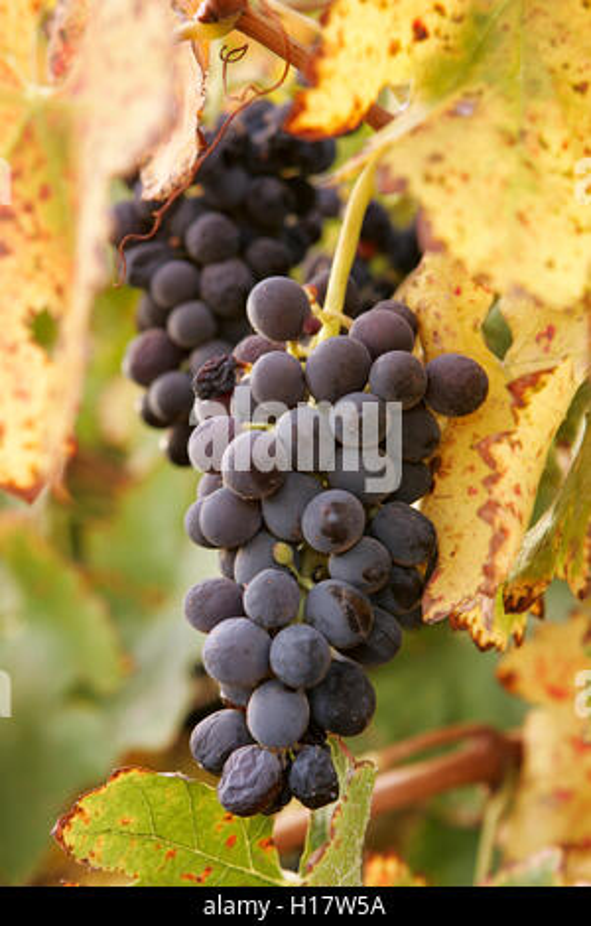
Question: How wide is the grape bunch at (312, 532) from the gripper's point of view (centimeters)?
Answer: 6.1 centimeters

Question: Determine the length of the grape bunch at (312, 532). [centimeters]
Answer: 12.9 centimeters

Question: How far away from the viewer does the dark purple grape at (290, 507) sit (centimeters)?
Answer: 38.3 centimeters

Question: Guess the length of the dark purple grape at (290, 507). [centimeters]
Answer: 1.7 centimeters

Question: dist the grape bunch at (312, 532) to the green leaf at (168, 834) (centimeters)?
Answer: 10.4 centimeters

